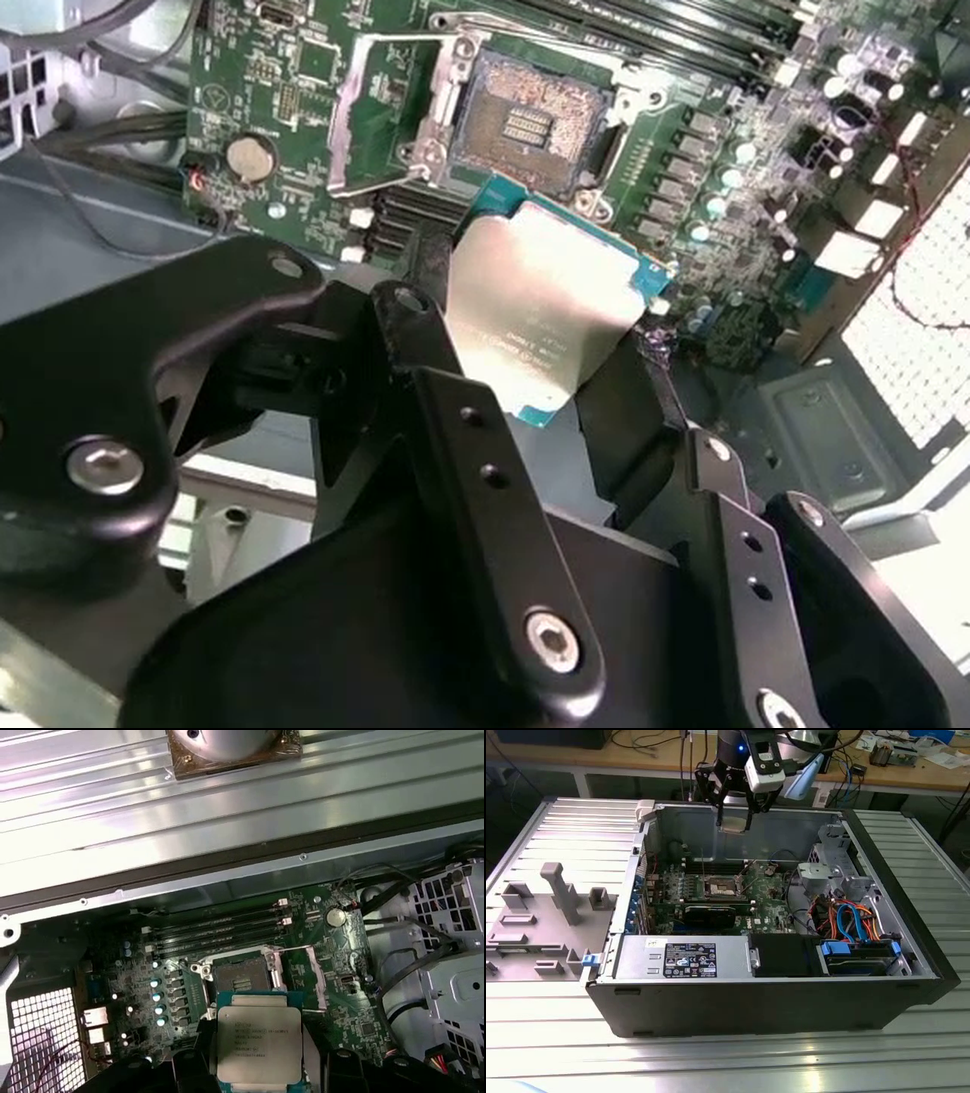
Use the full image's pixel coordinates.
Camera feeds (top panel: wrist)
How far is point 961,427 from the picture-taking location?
0.771 ft

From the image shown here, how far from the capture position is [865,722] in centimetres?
8.9

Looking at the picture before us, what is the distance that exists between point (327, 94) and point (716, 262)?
0.645ft

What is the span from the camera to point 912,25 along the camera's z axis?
10.43 inches

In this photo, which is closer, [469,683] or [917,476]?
[469,683]

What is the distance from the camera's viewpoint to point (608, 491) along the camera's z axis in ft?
0.443

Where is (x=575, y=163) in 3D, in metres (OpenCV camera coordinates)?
(0.040, -0.089, 0.299)

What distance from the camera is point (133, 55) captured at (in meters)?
0.292

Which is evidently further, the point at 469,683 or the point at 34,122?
the point at 34,122

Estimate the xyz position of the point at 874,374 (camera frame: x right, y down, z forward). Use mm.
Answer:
(163, 5, 283)

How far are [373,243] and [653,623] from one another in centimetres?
26.3

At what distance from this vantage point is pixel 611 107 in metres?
0.284

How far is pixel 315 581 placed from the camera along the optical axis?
0.217ft

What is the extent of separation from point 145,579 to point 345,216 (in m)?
0.274

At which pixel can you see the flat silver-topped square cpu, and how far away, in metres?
(535, 292), 0.143 metres

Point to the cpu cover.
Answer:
[344,111]

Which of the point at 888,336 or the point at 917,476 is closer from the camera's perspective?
the point at 917,476

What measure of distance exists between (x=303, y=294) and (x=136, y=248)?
235 mm

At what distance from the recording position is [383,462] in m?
0.092
